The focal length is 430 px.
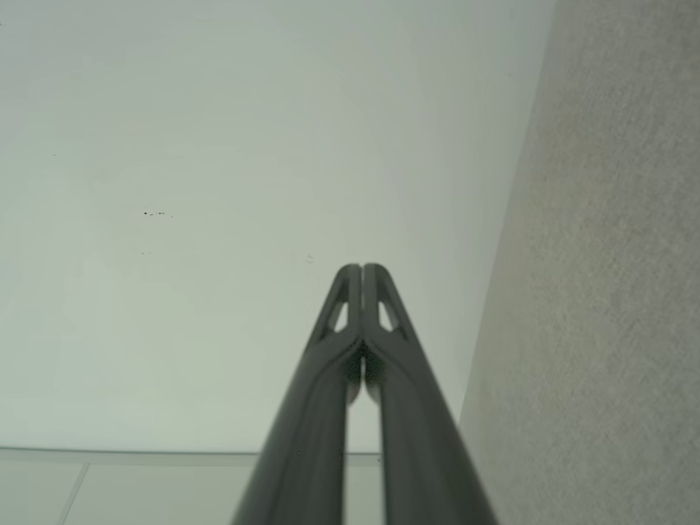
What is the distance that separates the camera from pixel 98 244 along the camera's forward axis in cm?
64.7

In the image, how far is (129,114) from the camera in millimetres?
556

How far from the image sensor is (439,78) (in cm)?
54.2

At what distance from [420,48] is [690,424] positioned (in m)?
0.495

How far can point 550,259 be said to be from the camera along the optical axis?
0.285 meters

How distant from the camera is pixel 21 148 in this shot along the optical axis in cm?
57.3

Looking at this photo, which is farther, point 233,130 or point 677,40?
point 233,130

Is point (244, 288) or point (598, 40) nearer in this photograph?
point (598, 40)

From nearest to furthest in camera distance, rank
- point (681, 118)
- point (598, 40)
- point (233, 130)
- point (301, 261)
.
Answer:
1. point (681, 118)
2. point (598, 40)
3. point (233, 130)
4. point (301, 261)

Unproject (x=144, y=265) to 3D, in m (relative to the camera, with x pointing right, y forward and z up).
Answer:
(-0.323, 0.666, -0.005)

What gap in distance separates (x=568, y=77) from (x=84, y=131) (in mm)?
585

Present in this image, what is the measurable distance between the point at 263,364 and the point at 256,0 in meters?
0.574

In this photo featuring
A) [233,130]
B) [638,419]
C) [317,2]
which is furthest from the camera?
[233,130]

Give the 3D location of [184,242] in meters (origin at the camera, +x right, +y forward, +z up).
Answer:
(-0.251, 0.644, 0.031)

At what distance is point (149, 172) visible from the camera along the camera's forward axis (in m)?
0.591

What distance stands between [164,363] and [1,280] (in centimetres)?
29.3

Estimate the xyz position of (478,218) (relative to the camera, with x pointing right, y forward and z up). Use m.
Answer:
(0.191, 0.624, 0.066)

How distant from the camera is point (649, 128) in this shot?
0.184m

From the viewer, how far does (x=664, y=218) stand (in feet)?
0.577

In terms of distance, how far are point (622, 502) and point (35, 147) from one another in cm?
73.3

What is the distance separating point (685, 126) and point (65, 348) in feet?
2.944

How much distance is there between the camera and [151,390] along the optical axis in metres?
0.809

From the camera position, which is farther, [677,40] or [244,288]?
[244,288]
